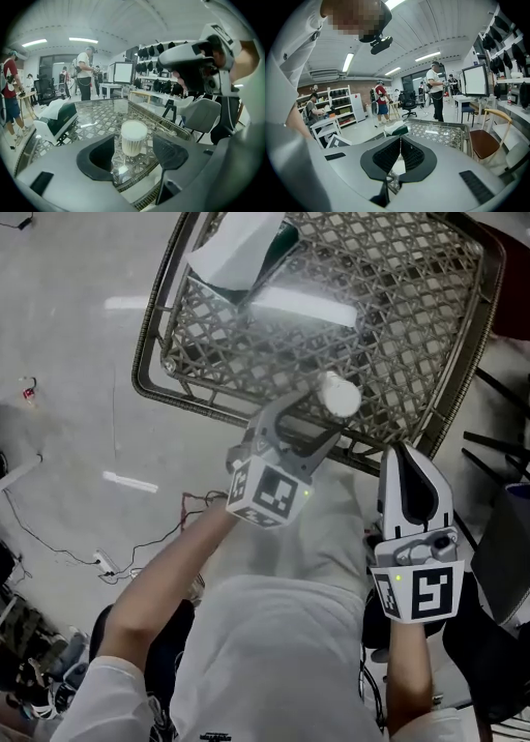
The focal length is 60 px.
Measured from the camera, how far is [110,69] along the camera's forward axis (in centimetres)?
139.3

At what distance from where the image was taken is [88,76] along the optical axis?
113.6cm

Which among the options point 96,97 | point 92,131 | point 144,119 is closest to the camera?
point 92,131

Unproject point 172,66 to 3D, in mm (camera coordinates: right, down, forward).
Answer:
(65, -66, 86)

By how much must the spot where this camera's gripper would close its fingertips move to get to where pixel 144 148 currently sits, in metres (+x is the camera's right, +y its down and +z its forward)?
(0.024, 0.084, 0.066)

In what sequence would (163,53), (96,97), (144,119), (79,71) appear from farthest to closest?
(96,97)
(79,71)
(144,119)
(163,53)

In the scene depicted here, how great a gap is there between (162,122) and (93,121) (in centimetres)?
34.4

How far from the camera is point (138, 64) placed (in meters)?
1.526

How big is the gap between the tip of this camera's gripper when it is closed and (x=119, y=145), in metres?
0.116

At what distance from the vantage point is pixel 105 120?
0.941ft

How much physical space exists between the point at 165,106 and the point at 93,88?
154.72 inches

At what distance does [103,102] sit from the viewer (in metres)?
0.475

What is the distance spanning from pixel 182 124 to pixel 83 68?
1921 millimetres

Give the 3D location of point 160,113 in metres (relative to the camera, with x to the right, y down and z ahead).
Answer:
(0.442, 0.150, 1.004)

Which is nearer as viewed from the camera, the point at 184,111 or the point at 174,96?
the point at 184,111

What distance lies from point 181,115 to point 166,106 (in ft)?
1.601

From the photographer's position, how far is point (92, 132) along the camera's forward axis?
0.202 metres

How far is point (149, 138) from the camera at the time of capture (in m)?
0.216

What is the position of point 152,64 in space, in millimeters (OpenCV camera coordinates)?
(476, -1037, 1390)

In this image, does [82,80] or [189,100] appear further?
[82,80]

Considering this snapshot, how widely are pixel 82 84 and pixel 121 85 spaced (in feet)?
2.854

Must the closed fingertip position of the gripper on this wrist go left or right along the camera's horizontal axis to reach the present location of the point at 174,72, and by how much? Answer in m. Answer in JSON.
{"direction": "right", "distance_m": 0.069}

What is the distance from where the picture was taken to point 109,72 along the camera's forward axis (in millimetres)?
1429

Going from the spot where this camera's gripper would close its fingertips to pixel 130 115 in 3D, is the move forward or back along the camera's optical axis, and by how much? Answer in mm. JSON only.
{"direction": "forward", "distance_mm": 262}

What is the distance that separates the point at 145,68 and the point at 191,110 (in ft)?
4.491

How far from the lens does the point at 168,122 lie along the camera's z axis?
0.293 metres
